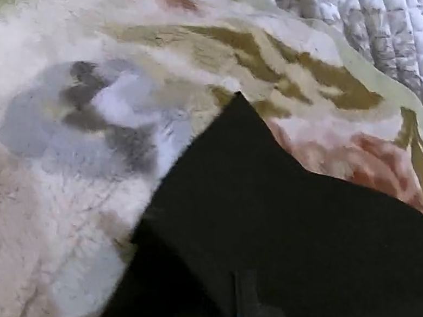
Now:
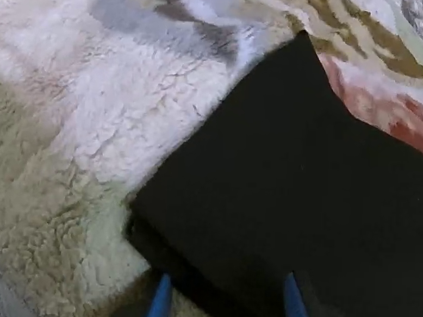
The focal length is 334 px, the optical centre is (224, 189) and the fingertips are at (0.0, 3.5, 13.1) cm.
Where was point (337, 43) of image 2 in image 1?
[276, 99]
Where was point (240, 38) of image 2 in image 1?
[158, 141]
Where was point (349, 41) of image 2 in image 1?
[289, 92]
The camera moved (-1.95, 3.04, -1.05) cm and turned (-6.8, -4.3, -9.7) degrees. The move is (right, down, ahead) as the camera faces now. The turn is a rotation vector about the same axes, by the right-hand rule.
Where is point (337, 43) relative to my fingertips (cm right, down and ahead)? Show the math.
In image 1: (276, 99)
Lens distortion: too large to triangulate
Depth by eye ~ 23.0 cm
Right of the camera ~ 8.8 cm
Down from the camera ~ -11.3 cm
Offset = (right, down, depth) - fingertips = (8.8, -11.3, 23.0) - (0.0, 3.5, 13.1) = (8.8, -14.8, 9.9) cm
Between the fingers? no
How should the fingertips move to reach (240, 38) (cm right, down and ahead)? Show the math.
In image 1: (158, 141)
Lens distortion: too large to triangulate
Depth by eye ~ 15.1 cm
Right of the camera ~ 0.8 cm
Down from the camera ~ -7.4 cm
Offset = (right, down, depth) - fingertips = (0.8, -7.4, 15.1) - (0.0, 3.5, 13.1) = (0.8, -10.9, 2.0) cm
Between the fingers? no
